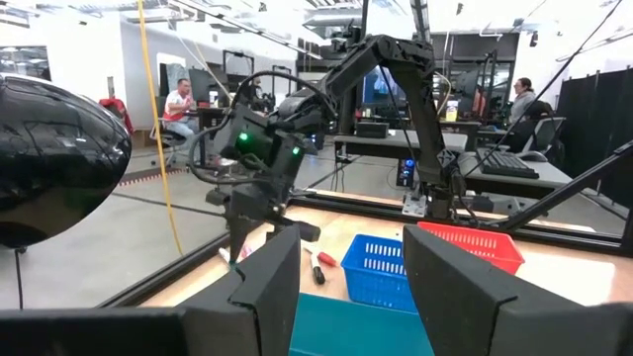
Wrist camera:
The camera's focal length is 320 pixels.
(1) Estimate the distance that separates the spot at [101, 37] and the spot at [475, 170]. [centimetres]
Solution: My estimate is 493 cm.
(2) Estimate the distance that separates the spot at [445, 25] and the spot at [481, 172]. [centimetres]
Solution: My estimate is 388 cm.
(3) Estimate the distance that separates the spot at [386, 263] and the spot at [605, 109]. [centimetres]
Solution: My estimate is 384 cm.
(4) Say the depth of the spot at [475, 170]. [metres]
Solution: The depth is 1.02 m.
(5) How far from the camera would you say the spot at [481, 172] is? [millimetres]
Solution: I'd estimate 1006 mm.
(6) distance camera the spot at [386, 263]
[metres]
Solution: That's 0.52 m.
